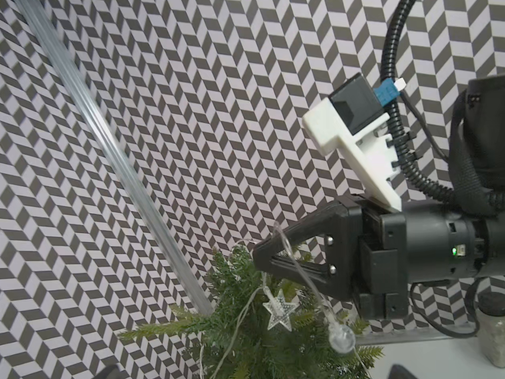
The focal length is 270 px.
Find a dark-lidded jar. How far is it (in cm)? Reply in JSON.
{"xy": [501, 337], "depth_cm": 40.0}
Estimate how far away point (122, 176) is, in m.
0.675
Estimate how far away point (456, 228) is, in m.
0.165
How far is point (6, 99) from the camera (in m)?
0.491
